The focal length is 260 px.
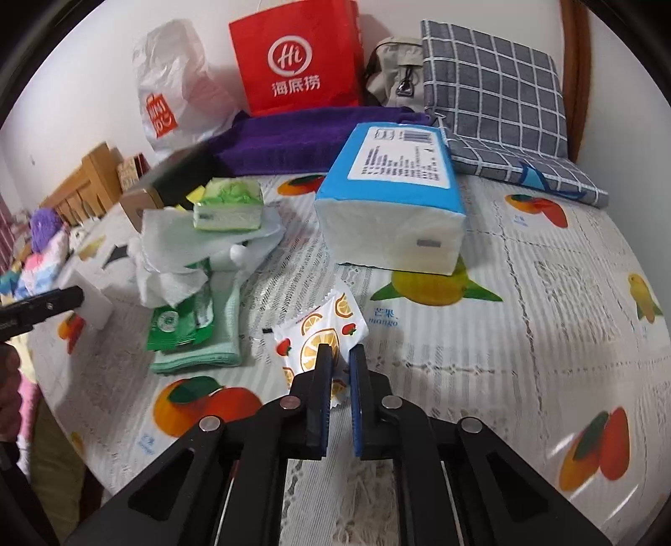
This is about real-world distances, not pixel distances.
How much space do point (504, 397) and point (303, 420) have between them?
0.354 ft

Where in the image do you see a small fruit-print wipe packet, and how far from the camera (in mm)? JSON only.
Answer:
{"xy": [318, 331], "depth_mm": 132}

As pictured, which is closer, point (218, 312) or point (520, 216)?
point (218, 312)

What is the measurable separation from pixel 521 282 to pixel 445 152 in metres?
0.116

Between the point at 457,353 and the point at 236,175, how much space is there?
1.097ft

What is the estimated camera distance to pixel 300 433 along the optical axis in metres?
0.066

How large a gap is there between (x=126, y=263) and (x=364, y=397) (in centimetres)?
30.8

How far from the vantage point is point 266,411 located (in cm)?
6.9

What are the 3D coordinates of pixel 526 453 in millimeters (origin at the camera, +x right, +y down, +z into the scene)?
(96, 87, 86)

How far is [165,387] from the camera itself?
5.22 inches

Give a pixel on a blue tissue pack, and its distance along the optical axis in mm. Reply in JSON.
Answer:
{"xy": [389, 201], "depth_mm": 135}

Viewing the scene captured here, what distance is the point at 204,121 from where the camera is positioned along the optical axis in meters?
0.391

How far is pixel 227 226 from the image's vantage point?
175mm

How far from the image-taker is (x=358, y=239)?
16.1cm

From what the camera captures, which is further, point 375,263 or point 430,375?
point 375,263

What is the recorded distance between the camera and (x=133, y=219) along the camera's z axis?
0.799ft

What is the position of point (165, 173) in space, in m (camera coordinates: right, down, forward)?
(-0.203, -0.129, 0.227)

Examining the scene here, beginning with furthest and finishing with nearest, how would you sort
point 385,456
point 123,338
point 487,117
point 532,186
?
1. point 487,117
2. point 532,186
3. point 123,338
4. point 385,456

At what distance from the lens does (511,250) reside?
0.177m
